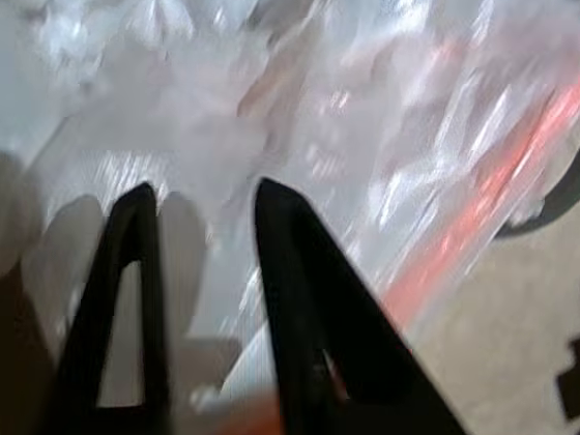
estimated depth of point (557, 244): 0.652 m
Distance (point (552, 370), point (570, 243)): 0.113 m
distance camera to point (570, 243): 0.657 m
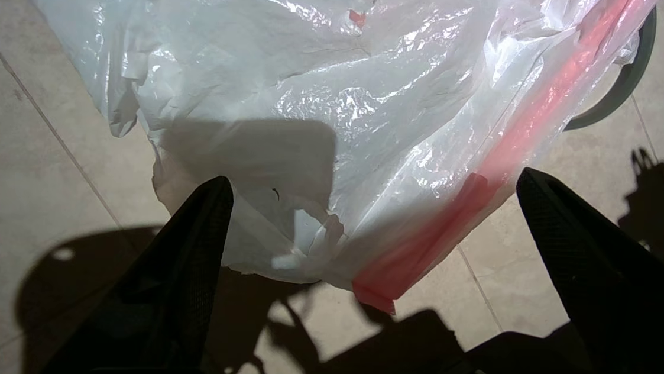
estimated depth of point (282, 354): 0.428 m
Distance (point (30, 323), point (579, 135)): 0.654 m
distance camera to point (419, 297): 0.454 m
